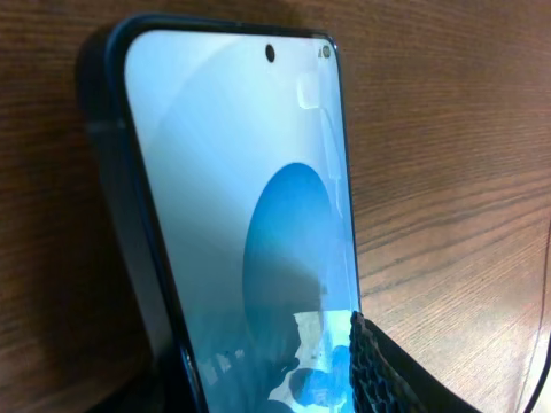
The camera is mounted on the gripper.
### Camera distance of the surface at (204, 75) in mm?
about 74 mm

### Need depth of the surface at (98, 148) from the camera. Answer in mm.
about 71 mm

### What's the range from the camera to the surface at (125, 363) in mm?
about 88 mm

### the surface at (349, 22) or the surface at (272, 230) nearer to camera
the surface at (272, 230)

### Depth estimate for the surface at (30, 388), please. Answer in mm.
about 77 mm

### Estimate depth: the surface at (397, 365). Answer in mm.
about 67 mm

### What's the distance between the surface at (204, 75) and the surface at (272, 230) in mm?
about 38 mm

